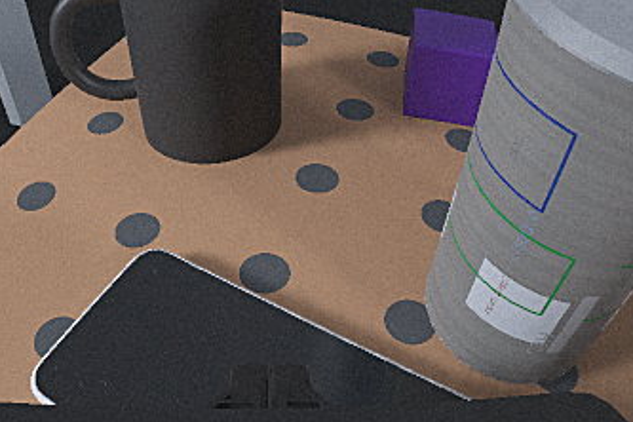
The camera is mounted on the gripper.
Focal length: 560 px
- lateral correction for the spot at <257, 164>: Left 0.4 centimetres.
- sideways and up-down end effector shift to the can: Right 6.7 centimetres / up 5.9 centimetres.
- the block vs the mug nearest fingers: The mug.
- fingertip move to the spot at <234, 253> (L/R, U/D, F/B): Left 1.3 centimetres / up 1.1 centimetres / forward 7.8 centimetres.
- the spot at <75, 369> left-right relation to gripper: Left.
